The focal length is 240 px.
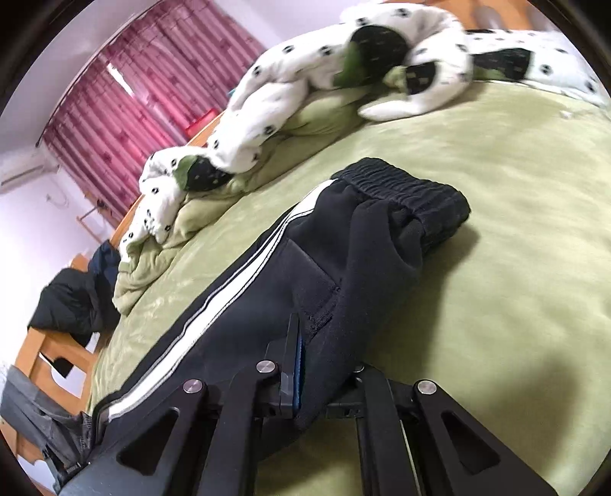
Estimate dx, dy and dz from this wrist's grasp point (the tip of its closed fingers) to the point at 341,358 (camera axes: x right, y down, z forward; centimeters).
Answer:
(1.2, 0.3, -4.0)

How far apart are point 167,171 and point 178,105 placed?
1728 mm

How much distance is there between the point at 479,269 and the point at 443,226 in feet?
0.157

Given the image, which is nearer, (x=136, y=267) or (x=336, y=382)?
(x=336, y=382)

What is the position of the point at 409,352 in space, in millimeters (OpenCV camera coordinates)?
(65, 60, 135)

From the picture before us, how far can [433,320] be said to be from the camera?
13.9 cm

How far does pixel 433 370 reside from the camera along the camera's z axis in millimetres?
118

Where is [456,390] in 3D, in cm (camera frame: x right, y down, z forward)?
(8.4, 7.4, 10.1)

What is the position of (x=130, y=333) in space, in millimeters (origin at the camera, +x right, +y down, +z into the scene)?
(-569, 232, 562)

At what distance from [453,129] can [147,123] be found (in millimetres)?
2462

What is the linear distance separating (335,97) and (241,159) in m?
0.257

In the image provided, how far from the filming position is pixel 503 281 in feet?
0.389

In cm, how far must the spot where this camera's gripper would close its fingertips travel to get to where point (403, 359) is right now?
6.5

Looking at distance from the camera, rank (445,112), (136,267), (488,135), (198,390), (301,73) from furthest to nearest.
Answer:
(136,267), (301,73), (445,112), (488,135), (198,390)

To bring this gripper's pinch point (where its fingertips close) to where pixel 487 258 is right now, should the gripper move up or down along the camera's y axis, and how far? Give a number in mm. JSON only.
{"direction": "up", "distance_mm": 38}

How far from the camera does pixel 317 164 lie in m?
0.457

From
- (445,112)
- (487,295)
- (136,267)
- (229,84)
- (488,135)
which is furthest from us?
(229,84)

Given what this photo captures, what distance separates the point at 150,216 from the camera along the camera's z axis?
608 mm

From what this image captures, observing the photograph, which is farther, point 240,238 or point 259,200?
point 259,200

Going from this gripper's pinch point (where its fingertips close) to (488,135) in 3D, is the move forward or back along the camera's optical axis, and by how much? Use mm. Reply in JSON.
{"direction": "forward", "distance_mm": 81}

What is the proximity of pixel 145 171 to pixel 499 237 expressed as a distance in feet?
2.920

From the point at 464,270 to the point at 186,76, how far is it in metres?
2.527

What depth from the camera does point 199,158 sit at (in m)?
0.566

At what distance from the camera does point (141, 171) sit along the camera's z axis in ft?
5.811

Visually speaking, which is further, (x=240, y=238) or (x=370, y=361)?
(x=240, y=238)

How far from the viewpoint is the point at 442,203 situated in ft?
0.429

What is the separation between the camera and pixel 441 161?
23.4 cm
